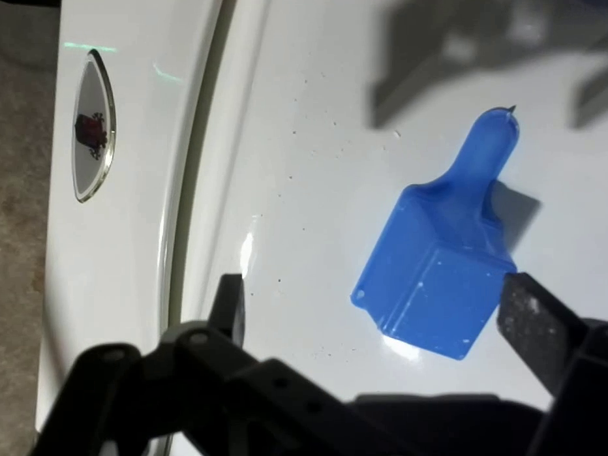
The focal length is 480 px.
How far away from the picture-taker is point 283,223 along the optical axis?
261 mm

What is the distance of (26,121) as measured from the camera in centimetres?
110.6

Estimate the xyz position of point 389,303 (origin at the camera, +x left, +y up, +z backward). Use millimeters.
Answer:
(-42, -37, -238)

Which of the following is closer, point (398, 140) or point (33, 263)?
point (398, 140)

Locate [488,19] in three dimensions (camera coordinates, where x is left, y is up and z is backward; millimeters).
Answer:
(-86, 97, -227)

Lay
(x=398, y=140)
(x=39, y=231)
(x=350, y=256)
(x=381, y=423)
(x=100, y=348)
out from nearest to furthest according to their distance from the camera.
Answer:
(x=381, y=423), (x=100, y=348), (x=398, y=140), (x=350, y=256), (x=39, y=231)

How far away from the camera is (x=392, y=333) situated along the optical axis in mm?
237

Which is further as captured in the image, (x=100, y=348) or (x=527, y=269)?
(x=527, y=269)

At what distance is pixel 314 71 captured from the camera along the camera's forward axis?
231 millimetres

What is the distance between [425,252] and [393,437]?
0.506 ft

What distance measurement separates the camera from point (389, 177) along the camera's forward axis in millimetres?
254

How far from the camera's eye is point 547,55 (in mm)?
235

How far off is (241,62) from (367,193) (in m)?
0.09

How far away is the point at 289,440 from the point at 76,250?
0.976ft

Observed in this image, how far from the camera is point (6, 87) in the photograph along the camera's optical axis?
3.533 ft

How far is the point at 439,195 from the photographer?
25.2 centimetres

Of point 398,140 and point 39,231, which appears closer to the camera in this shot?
point 398,140

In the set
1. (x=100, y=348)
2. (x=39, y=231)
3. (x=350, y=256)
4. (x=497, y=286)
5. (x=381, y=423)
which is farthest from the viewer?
(x=39, y=231)

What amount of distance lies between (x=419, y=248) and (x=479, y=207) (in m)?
0.05

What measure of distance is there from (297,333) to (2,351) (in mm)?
1448

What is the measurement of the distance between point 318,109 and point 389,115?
35mm

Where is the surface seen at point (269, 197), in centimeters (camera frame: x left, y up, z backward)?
(1.9, 1.6, -25.5)

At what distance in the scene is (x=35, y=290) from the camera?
1283 mm
